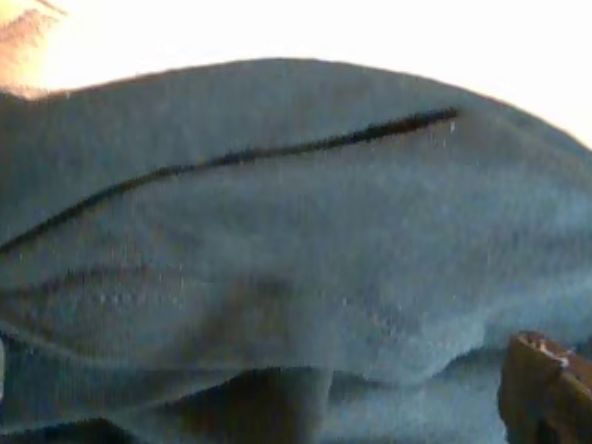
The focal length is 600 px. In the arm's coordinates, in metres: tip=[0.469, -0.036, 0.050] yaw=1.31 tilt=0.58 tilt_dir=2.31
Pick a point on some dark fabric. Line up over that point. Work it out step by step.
Dark fabric: pixel (259, 243)
Going straight down, the gripper lands at: (196, 304)
Offset right in the image: about 0.014 m
Offset up in the image: about 0.013 m
Image right, in the arm's axes = (cos(yaw), sin(yaw)) = (cos(1.31), sin(1.31)) = (0.258, 0.966)
Image up, in the arm's axes = (-sin(yaw), cos(yaw)) = (-0.966, 0.258)
Move = offset right * image right + offset up * image up = 0.014 * (0.258, 0.966) + 0.013 * (-0.966, 0.258) = (-0.009, 0.017) m
New position = tip + move = (0.469, -0.036) + (-0.009, 0.017) = (0.460, -0.019) m
Length of the move = sqrt((-0.009)^2 + 0.017^2) = 0.019 m
Lined up already (within 0.02 m)? 0.019 < 0.02, so yes
